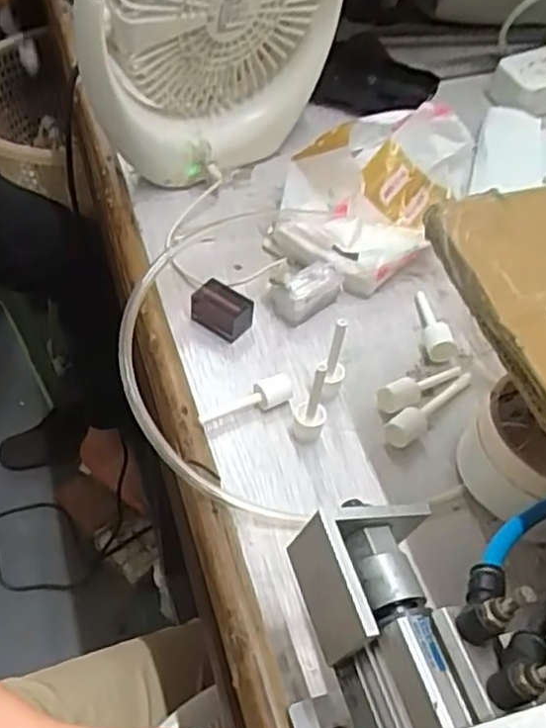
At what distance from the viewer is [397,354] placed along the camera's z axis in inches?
20.31

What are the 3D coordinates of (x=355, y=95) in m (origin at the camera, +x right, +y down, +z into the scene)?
(0.069, -0.235, 0.700)

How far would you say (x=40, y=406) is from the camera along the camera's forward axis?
4.418ft

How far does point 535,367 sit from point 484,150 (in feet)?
1.33

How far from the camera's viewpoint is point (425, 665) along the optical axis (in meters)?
0.27

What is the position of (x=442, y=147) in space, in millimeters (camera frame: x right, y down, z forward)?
(118, -150, 564)

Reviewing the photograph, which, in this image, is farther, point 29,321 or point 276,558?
point 29,321

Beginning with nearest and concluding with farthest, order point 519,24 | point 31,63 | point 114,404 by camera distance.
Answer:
point 519,24 < point 31,63 < point 114,404

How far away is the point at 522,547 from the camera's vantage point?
0.42 meters

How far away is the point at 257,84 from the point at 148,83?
109 mm

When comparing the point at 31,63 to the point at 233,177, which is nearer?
the point at 233,177

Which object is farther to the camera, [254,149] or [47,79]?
[47,79]

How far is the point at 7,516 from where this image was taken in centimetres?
117.9

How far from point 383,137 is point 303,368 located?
0.20 meters

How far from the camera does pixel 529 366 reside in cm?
31.6

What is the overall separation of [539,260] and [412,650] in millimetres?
193

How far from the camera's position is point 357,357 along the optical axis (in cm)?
50.9

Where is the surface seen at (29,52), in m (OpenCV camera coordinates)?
(-0.339, -0.421, 1.015)

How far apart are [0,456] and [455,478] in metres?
1.01

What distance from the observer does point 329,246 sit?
0.52m

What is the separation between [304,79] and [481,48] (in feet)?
0.77

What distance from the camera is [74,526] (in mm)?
1151

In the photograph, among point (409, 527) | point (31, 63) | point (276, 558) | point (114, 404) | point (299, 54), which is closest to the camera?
point (409, 527)
